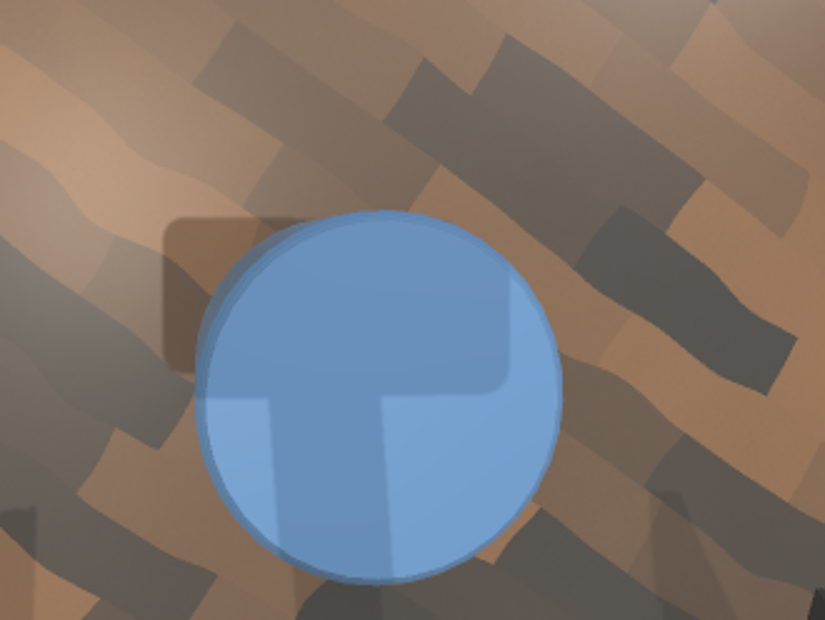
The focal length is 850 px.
To bring the jaws onto pixel <126, 46> vertically in the wrist view, the gripper should travel 2 in up.
The photo places the cylinder at a depth of 4 in.
To line up with pixel <126, 46>, the gripper must shift left.
